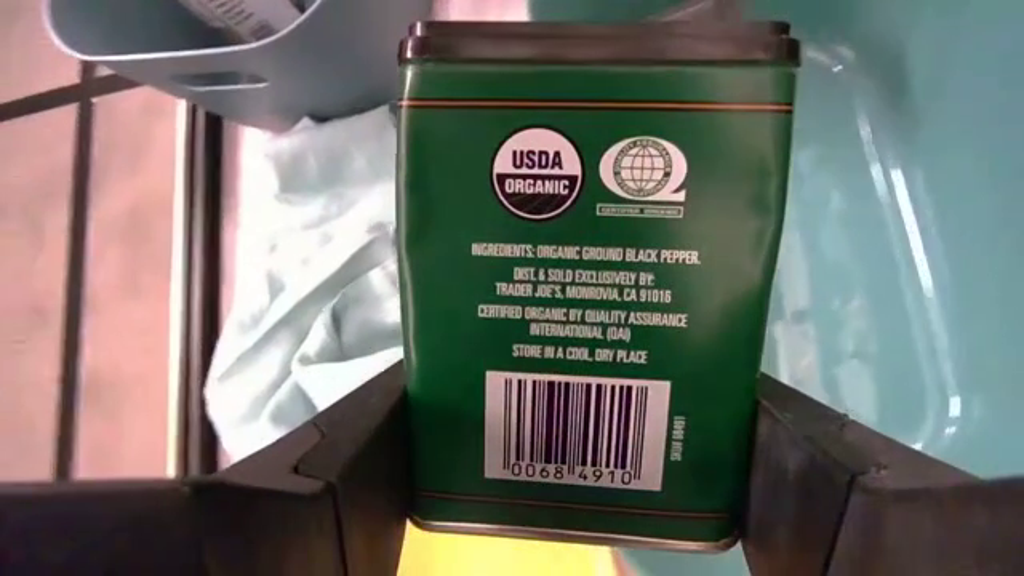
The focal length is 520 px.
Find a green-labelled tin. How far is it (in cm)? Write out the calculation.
Position in the image: (596, 135)
Opposite edges: (402, 276), (768, 287)
Apparent size = √((768 − 402)² + (287 − 276)²) = 366 px
True size ≈ 5.4 cm
Distance = focal length × true size ÷ apparent size = 520 × 5.4 ÷ 366 = 7.7 cm
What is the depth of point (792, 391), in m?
0.086
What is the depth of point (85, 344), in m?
1.506
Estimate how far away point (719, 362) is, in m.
0.076
